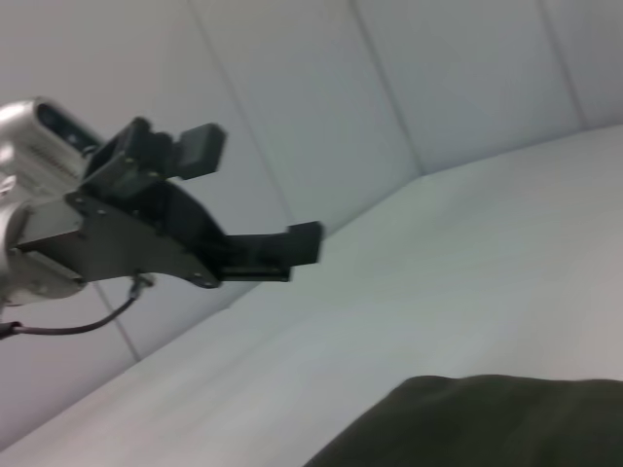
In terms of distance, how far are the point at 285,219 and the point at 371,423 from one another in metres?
0.735

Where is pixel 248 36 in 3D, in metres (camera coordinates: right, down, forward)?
(-0.130, -0.380, 1.132)

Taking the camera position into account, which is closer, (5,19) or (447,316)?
(447,316)

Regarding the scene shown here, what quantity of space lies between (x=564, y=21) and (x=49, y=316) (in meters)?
0.947

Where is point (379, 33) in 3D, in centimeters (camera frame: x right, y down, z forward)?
(13.5, -43.9, 128.8)

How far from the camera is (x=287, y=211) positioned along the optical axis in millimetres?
1138

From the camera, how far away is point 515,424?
36.3 cm

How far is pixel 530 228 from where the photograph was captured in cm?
71.5

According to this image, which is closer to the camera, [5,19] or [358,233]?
[5,19]

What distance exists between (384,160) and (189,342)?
64.8 cm

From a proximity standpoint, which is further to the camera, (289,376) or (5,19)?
(5,19)

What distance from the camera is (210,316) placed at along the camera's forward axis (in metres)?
0.979

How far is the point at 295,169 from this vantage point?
1.162 m

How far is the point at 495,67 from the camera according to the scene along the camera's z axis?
1.135 m

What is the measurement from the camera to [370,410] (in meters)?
0.443

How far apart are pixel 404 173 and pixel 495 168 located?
0.928ft

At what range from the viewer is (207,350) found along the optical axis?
31.69 inches
